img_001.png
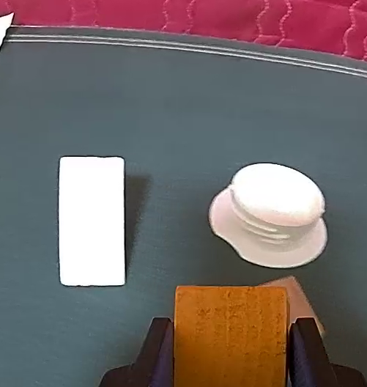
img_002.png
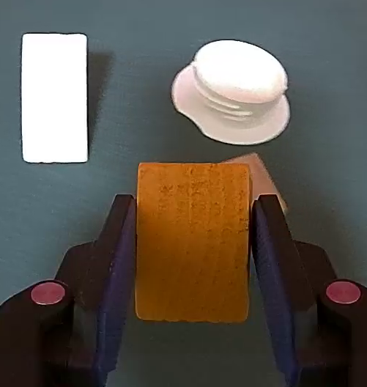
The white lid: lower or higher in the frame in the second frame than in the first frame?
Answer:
higher
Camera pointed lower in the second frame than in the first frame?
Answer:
yes
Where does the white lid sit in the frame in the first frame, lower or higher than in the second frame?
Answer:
lower
